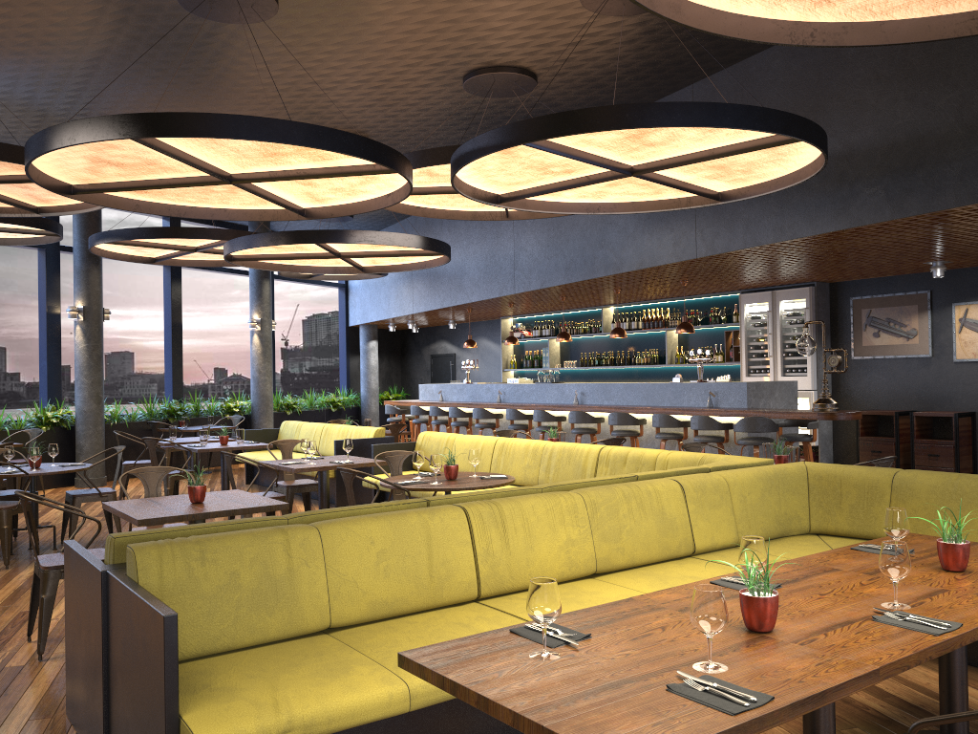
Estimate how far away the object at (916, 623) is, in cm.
255.0
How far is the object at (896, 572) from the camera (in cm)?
272.0
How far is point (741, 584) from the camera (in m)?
2.99
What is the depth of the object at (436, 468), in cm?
609.5
